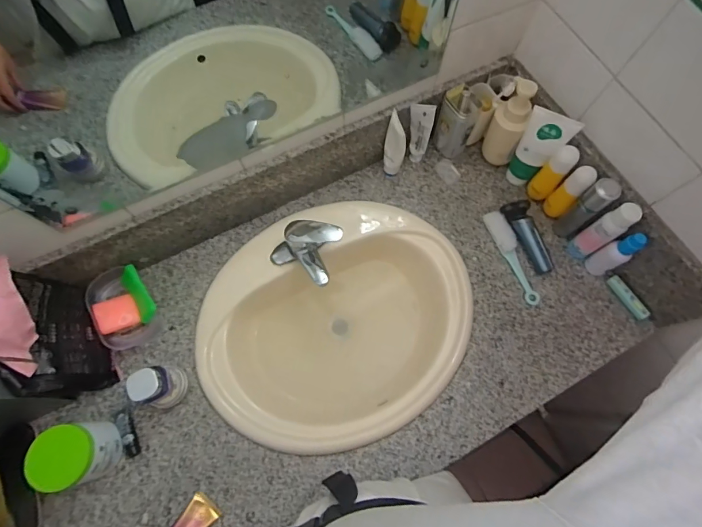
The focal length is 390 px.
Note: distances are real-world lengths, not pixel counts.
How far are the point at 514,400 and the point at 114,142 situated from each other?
0.98 meters

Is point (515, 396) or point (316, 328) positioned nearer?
point (515, 396)

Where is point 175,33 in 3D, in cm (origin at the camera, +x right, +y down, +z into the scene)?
(-43.4, -57.0, 96.0)

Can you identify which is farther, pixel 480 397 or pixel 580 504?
pixel 480 397

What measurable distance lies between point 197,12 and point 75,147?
47.0 centimetres

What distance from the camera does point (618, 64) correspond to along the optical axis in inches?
23.76

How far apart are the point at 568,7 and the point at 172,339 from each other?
916 millimetres

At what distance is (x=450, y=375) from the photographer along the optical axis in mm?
710

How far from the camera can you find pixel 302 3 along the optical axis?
0.99 meters

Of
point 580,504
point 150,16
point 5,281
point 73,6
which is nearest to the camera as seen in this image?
point 580,504

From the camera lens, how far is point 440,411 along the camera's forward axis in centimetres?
69.0

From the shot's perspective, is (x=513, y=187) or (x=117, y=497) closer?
(x=117, y=497)

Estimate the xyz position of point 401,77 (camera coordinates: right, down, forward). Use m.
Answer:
(0.122, -0.445, 0.921)

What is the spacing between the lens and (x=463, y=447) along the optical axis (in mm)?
674

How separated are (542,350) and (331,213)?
19.29 inches

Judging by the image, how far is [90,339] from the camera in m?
0.71

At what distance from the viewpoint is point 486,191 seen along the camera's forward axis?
838 millimetres

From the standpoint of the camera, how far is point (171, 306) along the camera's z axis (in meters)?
0.76

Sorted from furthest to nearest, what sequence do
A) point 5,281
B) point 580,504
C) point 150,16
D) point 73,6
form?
point 150,16 > point 73,6 > point 5,281 > point 580,504

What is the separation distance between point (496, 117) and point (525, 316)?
398mm

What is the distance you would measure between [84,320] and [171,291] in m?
0.15

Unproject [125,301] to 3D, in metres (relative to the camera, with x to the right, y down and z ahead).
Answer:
(-0.428, 0.072, 0.750)

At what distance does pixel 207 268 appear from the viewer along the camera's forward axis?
787mm
